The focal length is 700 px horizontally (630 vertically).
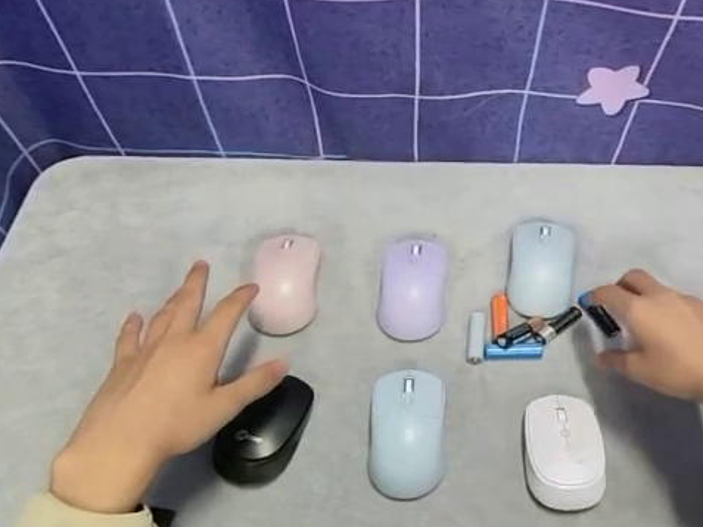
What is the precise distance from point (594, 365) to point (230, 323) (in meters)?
0.298

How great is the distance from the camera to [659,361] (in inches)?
17.22

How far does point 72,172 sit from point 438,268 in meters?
0.406

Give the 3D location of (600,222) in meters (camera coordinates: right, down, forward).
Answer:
(0.242, -0.045, 0.657)

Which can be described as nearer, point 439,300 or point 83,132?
point 439,300

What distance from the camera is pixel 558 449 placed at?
50.4cm

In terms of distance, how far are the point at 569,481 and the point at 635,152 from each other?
14.93 inches

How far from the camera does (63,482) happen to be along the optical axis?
415 mm

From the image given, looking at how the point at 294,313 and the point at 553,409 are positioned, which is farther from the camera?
the point at 294,313

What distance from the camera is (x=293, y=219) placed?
707mm

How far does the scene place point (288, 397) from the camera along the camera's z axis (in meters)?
0.573

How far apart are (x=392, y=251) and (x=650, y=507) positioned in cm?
31.5

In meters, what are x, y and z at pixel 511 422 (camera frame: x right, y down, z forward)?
(0.126, 0.140, 0.543)

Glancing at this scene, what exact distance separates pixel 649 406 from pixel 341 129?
1.350 ft

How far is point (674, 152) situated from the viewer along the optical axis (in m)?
0.676

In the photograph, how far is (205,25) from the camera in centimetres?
61.9

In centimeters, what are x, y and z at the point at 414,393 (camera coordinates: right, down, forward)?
(4.9, 11.2, 54.3)

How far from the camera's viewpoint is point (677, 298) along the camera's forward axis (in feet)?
1.531

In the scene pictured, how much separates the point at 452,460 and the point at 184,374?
0.714 feet

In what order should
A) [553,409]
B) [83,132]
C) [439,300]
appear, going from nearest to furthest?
1. [553,409]
2. [439,300]
3. [83,132]

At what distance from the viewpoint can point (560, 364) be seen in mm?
569

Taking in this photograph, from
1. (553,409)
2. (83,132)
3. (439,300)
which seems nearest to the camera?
(553,409)
